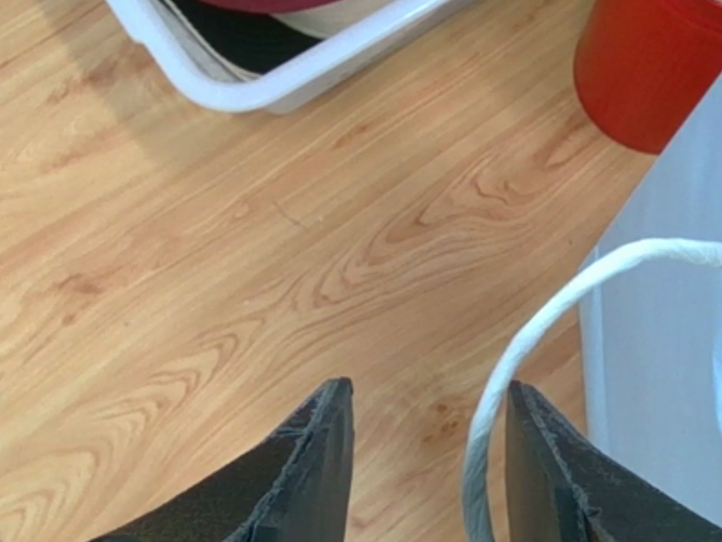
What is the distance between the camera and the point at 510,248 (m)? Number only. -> 0.459
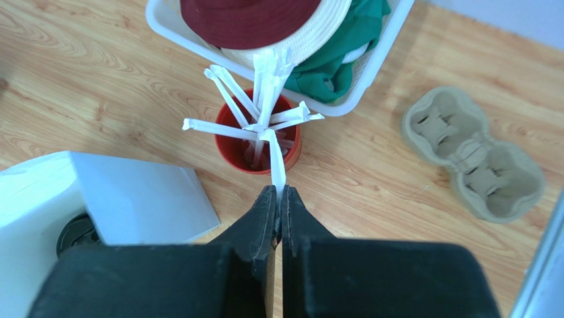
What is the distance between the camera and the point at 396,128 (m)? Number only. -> 0.482
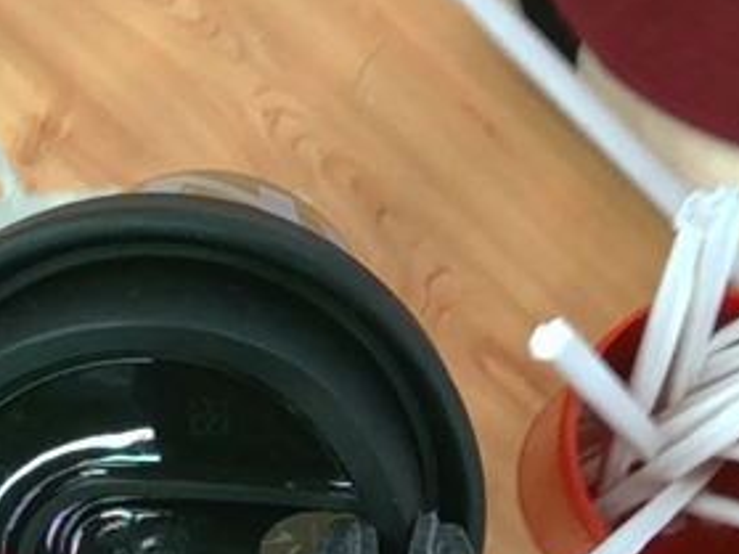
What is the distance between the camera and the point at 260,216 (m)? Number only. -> 0.154
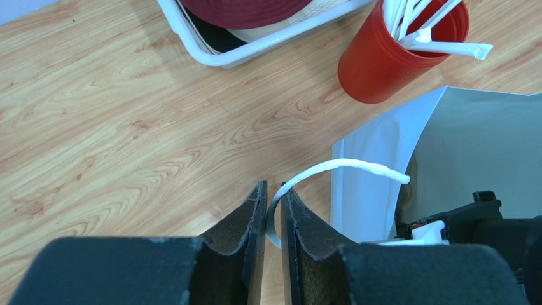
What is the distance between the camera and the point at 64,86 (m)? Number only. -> 0.410
